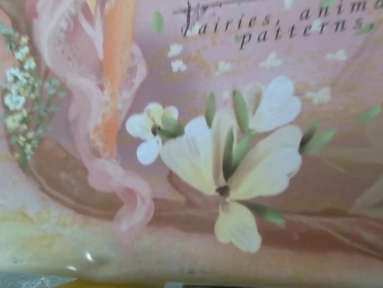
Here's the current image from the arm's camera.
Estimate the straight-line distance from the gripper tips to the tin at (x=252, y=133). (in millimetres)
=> The fingertips are 56 mm from the tin at (x=252, y=133).
